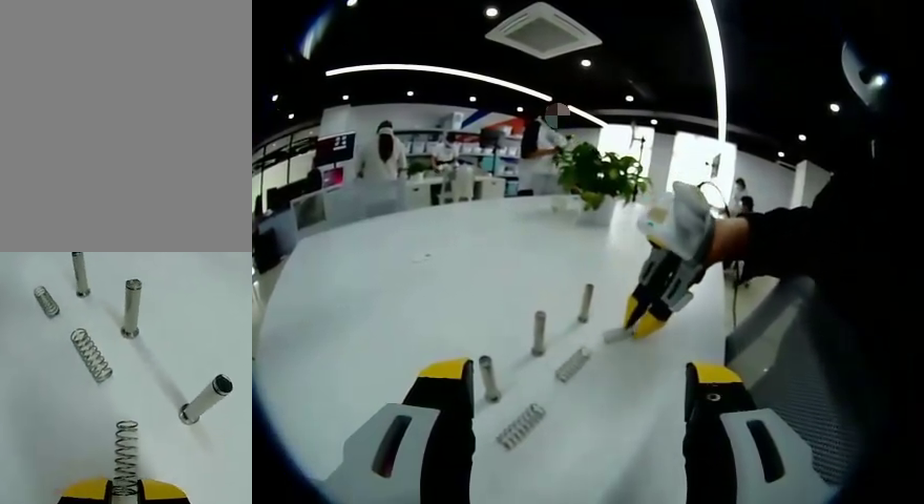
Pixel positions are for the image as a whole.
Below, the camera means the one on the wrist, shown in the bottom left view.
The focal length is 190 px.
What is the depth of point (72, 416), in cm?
14.1
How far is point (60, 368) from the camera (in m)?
0.16
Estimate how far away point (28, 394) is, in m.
0.15
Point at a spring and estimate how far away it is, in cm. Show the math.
Position in the image: (124, 449)
Edge pixels: (115, 458), (137, 459)
Size in pixels = √((137 − 115)² + (459 − 458)²) = 22 px
Physical size ≈ 1.6 cm
Depth = focal length × physical size ÷ size in pixels = 190 × 1.6 ÷ 22 = 13.8 cm
